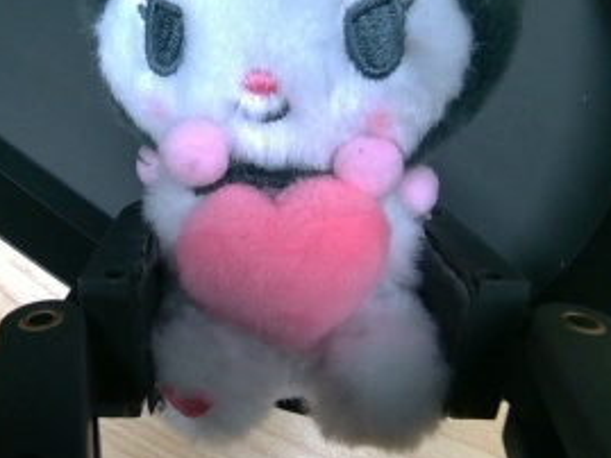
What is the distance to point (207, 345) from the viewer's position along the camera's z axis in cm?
6.4

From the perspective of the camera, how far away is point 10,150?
124 millimetres

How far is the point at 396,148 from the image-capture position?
64mm

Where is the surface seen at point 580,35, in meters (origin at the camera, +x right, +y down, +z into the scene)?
(0.071, -0.051, 0.137)

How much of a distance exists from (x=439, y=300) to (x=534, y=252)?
78 millimetres

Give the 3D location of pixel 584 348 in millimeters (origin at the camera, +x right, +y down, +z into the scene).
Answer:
(34, 15, 67)

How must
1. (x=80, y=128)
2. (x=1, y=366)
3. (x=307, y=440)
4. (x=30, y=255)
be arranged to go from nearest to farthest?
(x=1, y=366) → (x=30, y=255) → (x=80, y=128) → (x=307, y=440)

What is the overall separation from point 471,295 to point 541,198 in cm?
8.3

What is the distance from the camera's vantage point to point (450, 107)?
65mm

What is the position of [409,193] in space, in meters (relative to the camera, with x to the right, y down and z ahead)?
(0.016, -0.005, 0.079)

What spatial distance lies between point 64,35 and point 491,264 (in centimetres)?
11.5

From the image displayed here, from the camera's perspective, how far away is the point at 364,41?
5.8 centimetres

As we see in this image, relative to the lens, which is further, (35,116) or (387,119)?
(35,116)

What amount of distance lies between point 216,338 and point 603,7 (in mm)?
134

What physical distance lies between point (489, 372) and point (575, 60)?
100 millimetres

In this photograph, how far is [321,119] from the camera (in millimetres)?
61

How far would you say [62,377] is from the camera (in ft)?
0.176

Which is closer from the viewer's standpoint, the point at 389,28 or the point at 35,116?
the point at 389,28

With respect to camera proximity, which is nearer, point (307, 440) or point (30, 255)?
point (30, 255)

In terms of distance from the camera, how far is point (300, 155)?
6.3cm

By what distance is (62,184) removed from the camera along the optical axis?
12.7 cm

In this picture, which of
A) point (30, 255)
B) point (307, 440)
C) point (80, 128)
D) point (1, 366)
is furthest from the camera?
point (307, 440)

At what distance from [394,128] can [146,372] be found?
0.160 ft
